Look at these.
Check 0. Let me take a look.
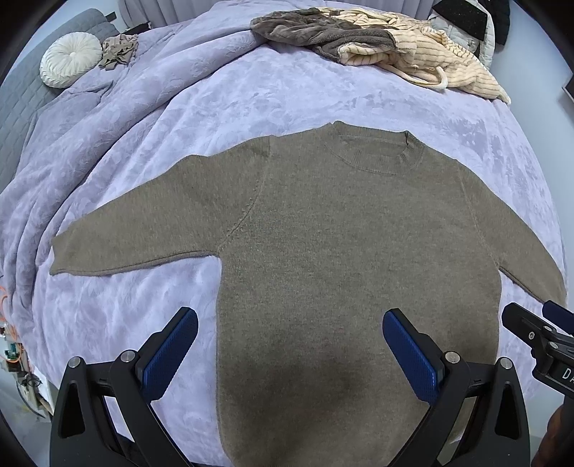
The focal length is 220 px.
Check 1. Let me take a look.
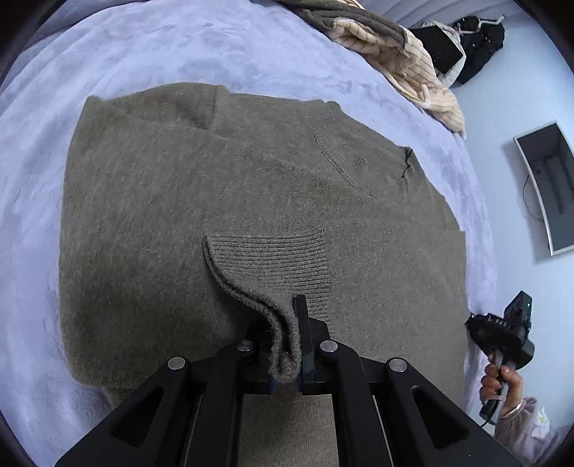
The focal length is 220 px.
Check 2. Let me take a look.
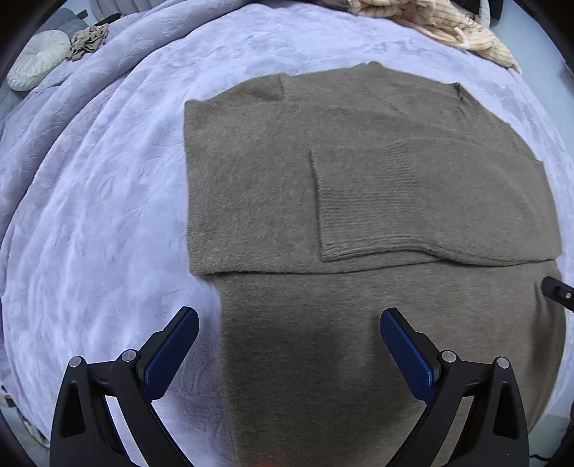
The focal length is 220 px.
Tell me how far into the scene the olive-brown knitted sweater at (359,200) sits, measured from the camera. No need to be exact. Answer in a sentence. Looking through the camera, the olive-brown knitted sweater at (359,200) is about 136 mm away.
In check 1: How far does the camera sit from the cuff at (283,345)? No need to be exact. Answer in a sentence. The camera's distance to the cuff at (283,345) comes out to 80 mm.
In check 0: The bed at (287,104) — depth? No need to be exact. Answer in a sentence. Seen from the camera, the bed at (287,104) lies at a depth of 331 mm.
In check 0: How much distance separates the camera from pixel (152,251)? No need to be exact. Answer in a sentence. The camera's distance to pixel (152,251) comes out to 265 mm.
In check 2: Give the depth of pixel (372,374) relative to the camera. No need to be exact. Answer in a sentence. From the lens, pixel (372,374) is about 108 mm away.
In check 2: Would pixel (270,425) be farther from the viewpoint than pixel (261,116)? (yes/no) No.
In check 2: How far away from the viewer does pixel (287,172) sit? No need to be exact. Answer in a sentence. As far as I can tell, pixel (287,172) is 142 mm from the camera.
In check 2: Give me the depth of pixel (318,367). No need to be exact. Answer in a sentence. The camera sees pixel (318,367) at a depth of 110 mm.
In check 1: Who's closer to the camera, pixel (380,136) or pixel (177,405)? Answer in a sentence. Weighing pixel (380,136) against pixel (177,405) for camera distance, the nearer is pixel (177,405).
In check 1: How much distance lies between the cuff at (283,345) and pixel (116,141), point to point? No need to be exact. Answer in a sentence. The 3D distance between the cuff at (283,345) and pixel (116,141) comes to 131 mm.
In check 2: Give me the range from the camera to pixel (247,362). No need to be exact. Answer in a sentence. The range from the camera to pixel (247,362) is 112 mm.
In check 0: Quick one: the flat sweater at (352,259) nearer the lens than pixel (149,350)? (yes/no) No.
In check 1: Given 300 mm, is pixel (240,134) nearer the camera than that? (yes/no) Yes.
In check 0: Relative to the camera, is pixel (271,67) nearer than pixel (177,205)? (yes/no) No.
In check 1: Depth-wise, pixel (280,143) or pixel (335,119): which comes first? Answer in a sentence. In the comparison between pixel (280,143) and pixel (335,119), the closer to the camera is pixel (280,143).
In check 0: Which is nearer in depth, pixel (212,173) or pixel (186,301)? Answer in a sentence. Of pixel (212,173) and pixel (186,301), the one in front from the camera's view is pixel (186,301).
